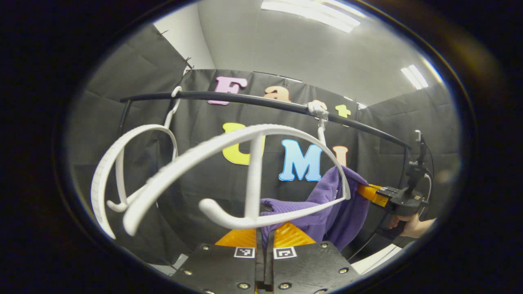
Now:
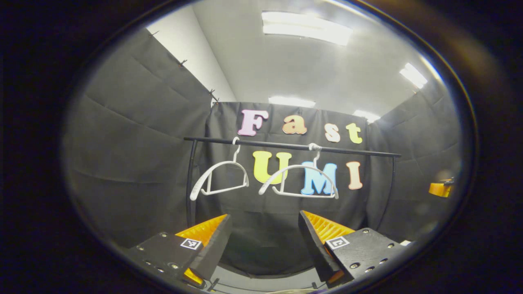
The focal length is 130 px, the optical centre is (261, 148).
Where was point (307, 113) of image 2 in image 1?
[293, 86]
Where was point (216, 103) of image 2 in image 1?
[189, 71]
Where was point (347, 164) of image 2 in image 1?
[334, 148]
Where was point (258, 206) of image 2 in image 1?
[226, 193]
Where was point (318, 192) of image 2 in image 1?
[300, 178]
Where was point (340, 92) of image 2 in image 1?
[331, 74]
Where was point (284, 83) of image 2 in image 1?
[271, 57]
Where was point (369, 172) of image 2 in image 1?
[356, 161]
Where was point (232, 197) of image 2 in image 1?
[195, 180]
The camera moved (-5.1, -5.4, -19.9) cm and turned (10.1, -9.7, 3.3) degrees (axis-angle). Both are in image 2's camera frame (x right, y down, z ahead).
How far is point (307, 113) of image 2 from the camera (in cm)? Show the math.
Match in image 1: (293, 86)
Lens distortion: too large to triangulate
Depth ≈ 125.5 cm
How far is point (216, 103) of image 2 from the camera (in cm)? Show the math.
Match in image 1: (189, 71)
Lens distortion: too large to triangulate
Depth ≈ 134.1 cm
